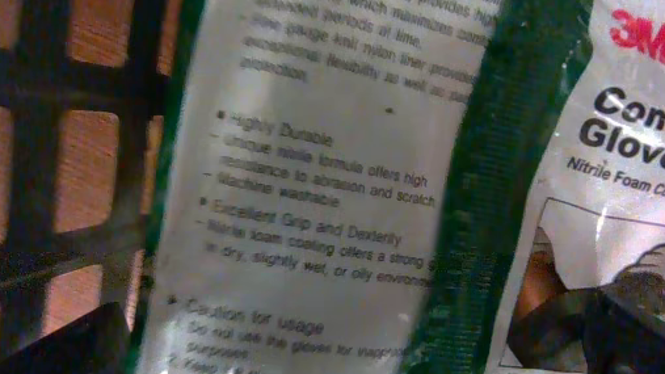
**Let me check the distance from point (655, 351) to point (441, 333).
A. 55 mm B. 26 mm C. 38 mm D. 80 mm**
C

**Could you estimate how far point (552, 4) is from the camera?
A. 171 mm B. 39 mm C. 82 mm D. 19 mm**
C

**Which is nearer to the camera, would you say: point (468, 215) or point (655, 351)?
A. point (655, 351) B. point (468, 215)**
A

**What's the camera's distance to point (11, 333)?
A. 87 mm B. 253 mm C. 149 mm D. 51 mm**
A

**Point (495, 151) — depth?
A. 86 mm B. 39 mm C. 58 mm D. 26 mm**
A

